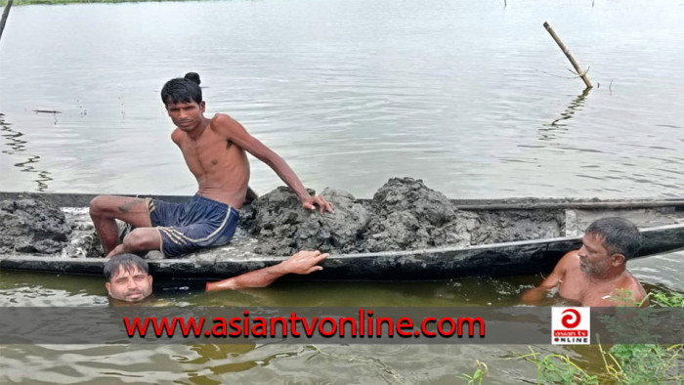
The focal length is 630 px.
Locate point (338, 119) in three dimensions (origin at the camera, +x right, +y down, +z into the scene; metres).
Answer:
(-0.06, -1.21, 10.57)

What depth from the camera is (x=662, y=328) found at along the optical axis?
3771mm

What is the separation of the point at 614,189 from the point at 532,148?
187 cm

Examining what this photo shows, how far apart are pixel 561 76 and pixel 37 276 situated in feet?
40.1

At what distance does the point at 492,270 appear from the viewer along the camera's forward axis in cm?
463

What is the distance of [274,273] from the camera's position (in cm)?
447

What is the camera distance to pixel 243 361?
12.3ft

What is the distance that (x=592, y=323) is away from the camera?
391cm

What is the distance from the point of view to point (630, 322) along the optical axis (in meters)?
3.21

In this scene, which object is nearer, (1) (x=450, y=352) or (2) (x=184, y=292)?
(1) (x=450, y=352)

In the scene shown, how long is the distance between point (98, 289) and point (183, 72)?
1201 centimetres

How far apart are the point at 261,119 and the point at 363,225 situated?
248 inches

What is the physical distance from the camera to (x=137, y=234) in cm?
463

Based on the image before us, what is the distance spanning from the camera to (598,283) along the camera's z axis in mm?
4055

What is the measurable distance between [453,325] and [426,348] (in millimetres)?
383

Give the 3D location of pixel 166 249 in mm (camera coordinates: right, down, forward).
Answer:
(-1298, 423, 4691)

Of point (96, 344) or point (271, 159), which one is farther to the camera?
point (271, 159)

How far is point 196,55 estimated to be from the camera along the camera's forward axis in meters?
18.9

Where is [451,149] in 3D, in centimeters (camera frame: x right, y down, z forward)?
(152, -59, 878)

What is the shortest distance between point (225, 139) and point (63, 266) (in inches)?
59.2

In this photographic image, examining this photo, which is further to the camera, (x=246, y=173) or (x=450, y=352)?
(x=246, y=173)
